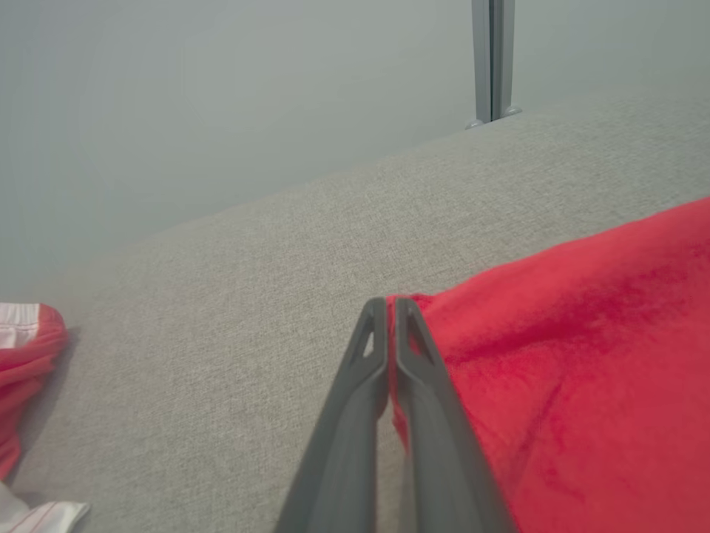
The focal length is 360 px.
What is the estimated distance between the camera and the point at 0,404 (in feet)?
0.571

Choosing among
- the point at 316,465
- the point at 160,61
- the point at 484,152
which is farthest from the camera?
the point at 160,61

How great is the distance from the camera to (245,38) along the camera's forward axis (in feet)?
1.559

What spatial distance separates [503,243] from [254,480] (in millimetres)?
155

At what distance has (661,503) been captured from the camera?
0.090 m

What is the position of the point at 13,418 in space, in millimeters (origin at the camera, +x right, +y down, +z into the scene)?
(-166, 74, 184)

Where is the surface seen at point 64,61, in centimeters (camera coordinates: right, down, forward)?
(-33.5, -23.8, 45.2)

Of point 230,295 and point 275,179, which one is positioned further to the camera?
point 275,179

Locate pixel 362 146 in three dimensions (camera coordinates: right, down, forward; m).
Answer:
(0.014, -0.191, 0.590)

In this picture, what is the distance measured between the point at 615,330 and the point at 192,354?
196 millimetres

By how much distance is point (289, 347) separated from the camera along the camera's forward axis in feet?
0.577

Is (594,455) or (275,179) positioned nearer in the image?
(594,455)

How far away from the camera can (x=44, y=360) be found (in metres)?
0.206

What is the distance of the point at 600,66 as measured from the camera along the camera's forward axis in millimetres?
587

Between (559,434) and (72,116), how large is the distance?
0.613 meters

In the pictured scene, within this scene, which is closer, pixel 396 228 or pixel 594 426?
pixel 594 426

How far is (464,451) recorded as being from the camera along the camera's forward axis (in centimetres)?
5.7

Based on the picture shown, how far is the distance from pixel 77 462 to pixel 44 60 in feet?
1.600

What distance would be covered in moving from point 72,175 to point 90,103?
0.106 m

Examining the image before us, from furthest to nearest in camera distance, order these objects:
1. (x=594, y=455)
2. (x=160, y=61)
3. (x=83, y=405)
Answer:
(x=160, y=61) → (x=83, y=405) → (x=594, y=455)

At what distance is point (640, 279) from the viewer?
135 millimetres

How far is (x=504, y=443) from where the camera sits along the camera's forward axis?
0.113 metres

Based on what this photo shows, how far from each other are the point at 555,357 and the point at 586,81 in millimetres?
678
